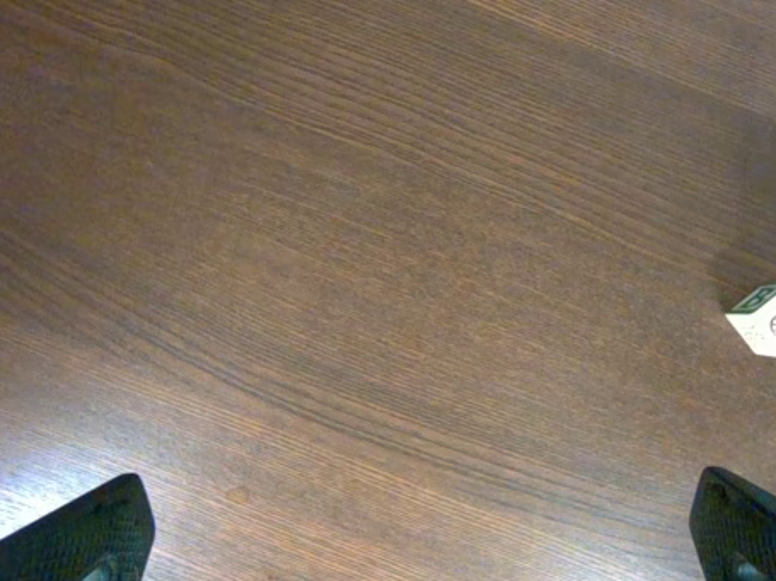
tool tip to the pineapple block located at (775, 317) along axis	7.7 inches
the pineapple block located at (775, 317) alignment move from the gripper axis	right: 7.5 inches; down: 2.5 inches
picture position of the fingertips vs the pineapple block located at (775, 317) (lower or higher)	lower
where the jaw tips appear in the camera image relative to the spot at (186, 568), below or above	above
